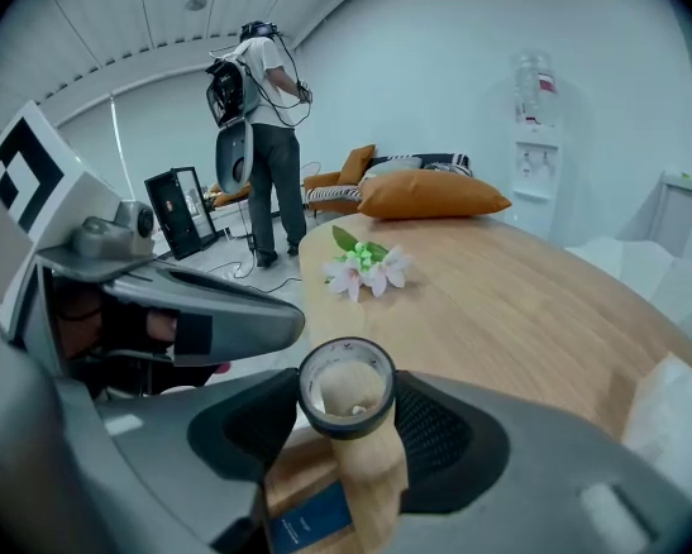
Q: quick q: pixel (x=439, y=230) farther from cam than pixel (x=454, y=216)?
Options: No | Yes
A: No
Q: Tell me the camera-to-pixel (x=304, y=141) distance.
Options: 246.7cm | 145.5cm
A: 246.7cm
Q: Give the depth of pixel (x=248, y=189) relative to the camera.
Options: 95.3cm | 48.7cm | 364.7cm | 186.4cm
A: 186.4cm
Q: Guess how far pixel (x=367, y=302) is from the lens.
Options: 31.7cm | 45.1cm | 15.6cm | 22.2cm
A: 22.2cm
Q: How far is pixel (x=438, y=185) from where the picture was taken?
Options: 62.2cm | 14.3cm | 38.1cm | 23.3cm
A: 38.1cm
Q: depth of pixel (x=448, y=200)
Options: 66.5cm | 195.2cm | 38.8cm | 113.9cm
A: 38.8cm
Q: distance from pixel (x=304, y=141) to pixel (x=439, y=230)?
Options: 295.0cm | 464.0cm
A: 295.0cm
